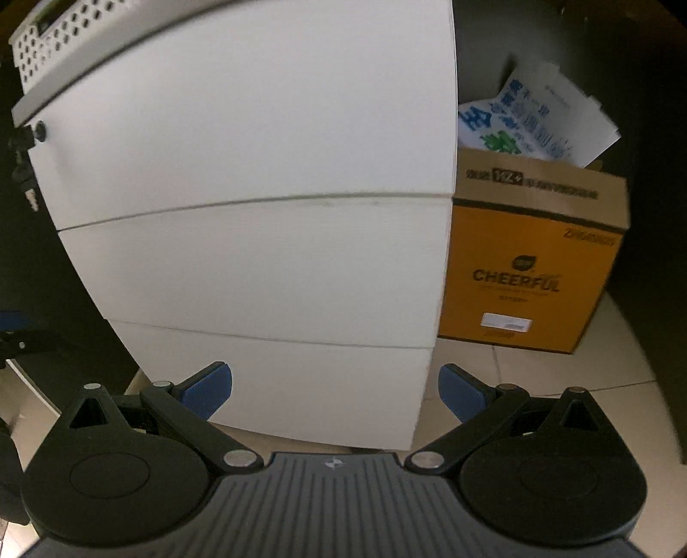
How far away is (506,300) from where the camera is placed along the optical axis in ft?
1.76

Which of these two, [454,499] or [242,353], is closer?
[454,499]

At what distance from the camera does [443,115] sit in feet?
0.48

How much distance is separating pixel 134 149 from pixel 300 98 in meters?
0.13

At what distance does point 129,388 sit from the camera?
0.59m

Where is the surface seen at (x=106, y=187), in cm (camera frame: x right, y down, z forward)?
(-19.0, -8.6, 21.2)

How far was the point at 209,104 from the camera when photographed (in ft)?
0.53

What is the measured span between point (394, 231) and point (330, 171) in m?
0.06

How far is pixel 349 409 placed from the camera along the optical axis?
350mm

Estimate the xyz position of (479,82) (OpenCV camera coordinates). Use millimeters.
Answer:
(301, -423, 499)

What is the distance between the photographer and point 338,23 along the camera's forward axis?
0.404 ft

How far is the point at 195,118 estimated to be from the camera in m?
0.17

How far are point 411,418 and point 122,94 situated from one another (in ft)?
1.38

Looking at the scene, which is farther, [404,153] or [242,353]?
[242,353]

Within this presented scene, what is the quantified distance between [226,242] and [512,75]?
62.0 cm

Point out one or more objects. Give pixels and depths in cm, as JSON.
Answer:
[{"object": "orange cardboard box", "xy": [528, 266], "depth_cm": 47.8}]

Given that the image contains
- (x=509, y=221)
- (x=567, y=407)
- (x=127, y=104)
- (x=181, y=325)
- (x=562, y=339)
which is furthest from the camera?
(x=562, y=339)

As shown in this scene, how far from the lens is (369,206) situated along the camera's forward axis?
191 mm
